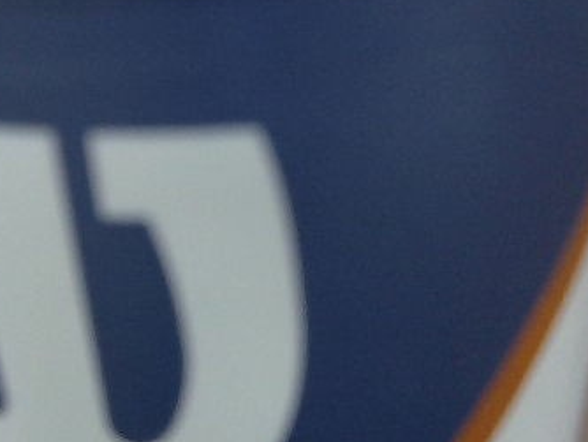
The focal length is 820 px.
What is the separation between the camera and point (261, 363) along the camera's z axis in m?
0.118

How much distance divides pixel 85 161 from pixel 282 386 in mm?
43

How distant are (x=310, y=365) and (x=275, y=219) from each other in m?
0.022

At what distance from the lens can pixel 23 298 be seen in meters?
0.120

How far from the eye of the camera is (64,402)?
123 mm

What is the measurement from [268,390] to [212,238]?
0.024m

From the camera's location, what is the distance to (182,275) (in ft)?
0.403

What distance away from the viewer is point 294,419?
0.121 m

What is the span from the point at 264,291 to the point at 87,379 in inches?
1.19

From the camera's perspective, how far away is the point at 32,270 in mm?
117

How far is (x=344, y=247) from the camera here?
0.116 m

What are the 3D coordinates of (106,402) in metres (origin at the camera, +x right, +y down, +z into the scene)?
(-0.028, 0.027, 0.120)

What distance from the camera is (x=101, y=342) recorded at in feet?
0.383

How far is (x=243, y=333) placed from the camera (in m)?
0.117

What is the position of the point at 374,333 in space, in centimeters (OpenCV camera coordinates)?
(1.1, 1.6, 12.0)

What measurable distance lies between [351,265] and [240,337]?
0.75 inches

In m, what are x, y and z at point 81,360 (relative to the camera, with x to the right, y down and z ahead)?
(-0.032, 0.021, 0.119)
